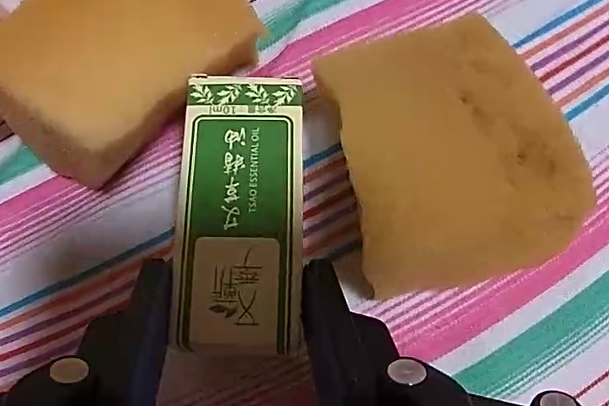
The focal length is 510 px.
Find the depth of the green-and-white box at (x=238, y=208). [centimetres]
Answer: 11.8 centimetres
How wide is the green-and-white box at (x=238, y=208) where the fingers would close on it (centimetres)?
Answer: 2.9 centimetres
